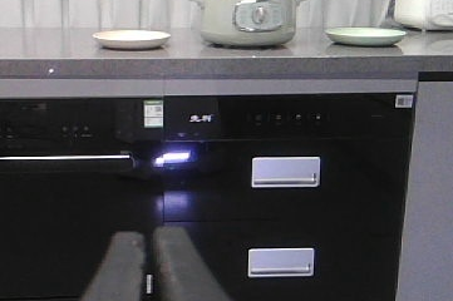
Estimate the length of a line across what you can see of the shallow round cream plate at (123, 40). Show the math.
True size ≈ 17.2 cm
Edges: (97, 40), (167, 40)
Size in pixels = 167 - 97 = 70 px
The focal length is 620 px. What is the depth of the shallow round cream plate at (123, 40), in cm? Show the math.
Depth = focal length · true size / size in pixels = 620 · 17.2 / 70 = 152.3 cm
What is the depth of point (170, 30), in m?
1.927
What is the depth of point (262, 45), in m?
1.516
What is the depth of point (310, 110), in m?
1.459
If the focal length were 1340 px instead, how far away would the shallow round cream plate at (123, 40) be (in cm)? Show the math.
Depth = focal length · true size / size in pixels = 1340 · 17.2 / 70 = 329.3 cm
